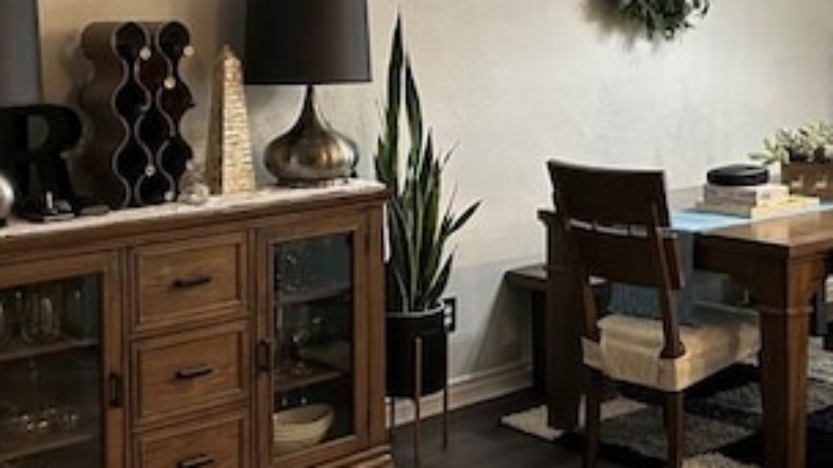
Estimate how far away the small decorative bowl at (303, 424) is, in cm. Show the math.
Opposite edges: (272, 431), (334, 420)
Physical span ~ 18.7 cm
Apparent span = sqrt((334 - 272)**2 + (431 - 420)**2) = 63 px
Focal length ~ 1320 px
Distance from the camera = focal length * physical span / apparent span = 1320 * 18.7 / 63 = 391.8 cm
